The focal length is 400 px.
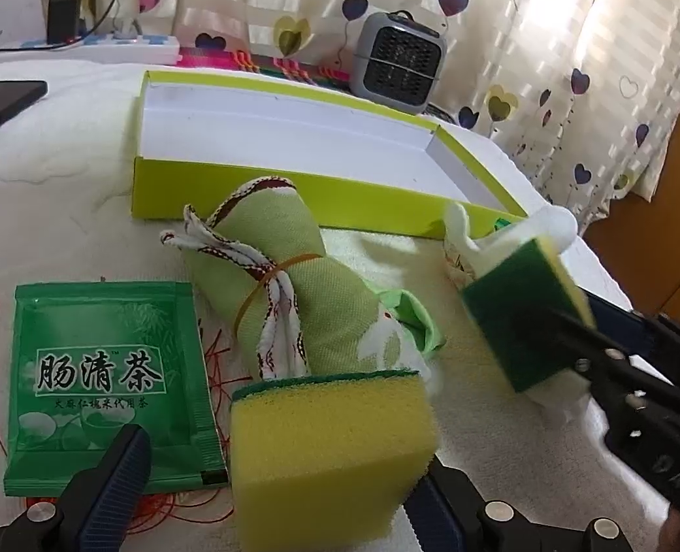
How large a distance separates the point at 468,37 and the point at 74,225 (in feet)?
2.26

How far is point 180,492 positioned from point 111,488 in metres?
0.04

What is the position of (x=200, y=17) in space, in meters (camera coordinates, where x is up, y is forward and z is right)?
(0.379, 0.468, -0.177)

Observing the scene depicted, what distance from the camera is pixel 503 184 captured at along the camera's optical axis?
44.9 cm

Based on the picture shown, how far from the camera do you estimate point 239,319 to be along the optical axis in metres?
0.14

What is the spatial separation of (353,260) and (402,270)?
3.1 cm

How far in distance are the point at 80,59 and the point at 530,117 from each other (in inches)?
32.37

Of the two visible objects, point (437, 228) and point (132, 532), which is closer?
point (132, 532)

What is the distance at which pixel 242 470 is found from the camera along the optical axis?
0.07 m

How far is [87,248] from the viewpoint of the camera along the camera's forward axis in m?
0.16

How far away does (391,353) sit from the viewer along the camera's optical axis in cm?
12.7

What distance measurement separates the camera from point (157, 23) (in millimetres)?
457

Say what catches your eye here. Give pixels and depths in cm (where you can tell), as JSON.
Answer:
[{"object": "small heater", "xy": [399, 54], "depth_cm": 47.5}, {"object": "green tea sachet", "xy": [105, 376], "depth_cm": 10.9}, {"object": "open lime-green box", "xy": [307, 155], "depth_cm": 28.6}, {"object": "band", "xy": [270, 276]}]

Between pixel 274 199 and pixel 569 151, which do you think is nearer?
pixel 274 199

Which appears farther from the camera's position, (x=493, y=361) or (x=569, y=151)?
(x=569, y=151)

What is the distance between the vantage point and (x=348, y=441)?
0.08 meters

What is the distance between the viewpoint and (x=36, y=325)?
0.11m

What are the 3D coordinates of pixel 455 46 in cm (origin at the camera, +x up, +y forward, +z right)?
(40.9, 61.7, 22.1)
